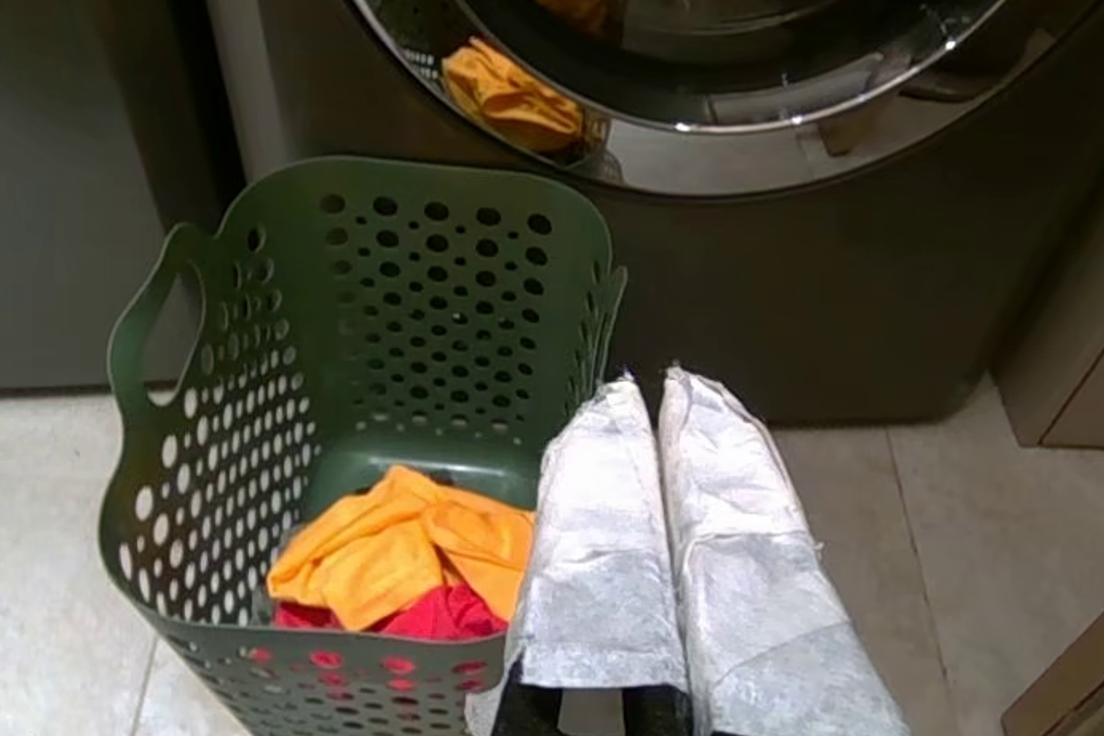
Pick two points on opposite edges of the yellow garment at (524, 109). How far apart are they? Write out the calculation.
True span ≈ 11.0 cm
Edge pixels: (445, 58), (576, 144)
Apparent span = √((576 − 445)² + (144 − 58)²) = 157 px
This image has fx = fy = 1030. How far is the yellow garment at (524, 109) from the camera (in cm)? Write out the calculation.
Distance = focal length × true span / apparent span = 1030 × 11.0 / 157 = 72.2 cm
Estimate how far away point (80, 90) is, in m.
0.748
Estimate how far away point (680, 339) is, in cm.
94.0
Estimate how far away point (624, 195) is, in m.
0.795
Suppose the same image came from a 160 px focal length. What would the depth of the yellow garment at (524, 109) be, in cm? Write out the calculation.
Distance = focal length × true span / apparent span = 160 × 11.0 / 157 = 11.2 cm
